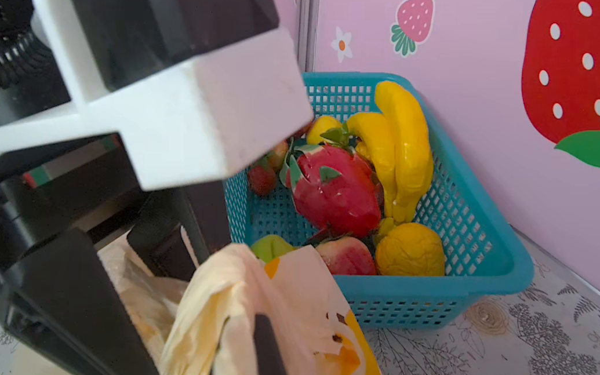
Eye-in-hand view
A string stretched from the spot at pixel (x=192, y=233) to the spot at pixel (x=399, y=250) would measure 29 cm.
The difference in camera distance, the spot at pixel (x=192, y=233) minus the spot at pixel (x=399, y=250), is -26 cm.
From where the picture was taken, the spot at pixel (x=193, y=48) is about 5 cm away.
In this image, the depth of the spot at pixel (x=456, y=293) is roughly 32 cm.
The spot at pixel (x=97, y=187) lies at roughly 11 cm from the camera.
